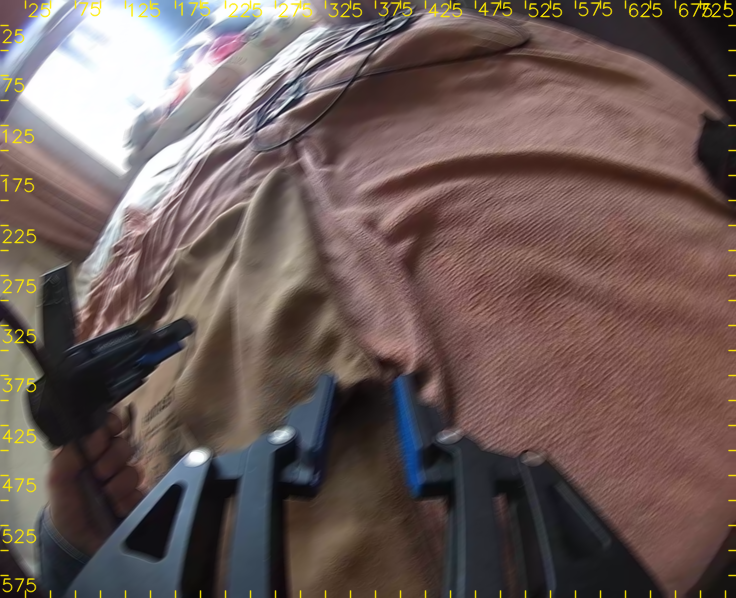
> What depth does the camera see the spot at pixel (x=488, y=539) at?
Around 4.7 centimeters.
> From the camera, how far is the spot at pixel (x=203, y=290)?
Around 28.6 centimeters.
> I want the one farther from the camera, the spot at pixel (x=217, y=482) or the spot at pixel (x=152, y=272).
The spot at pixel (x=152, y=272).
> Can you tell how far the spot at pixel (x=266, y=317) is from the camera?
Around 17.8 centimeters.
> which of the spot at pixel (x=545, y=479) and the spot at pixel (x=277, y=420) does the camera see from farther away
The spot at pixel (x=277, y=420).
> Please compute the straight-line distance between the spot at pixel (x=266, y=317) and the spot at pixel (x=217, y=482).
Around 12.1 centimeters.
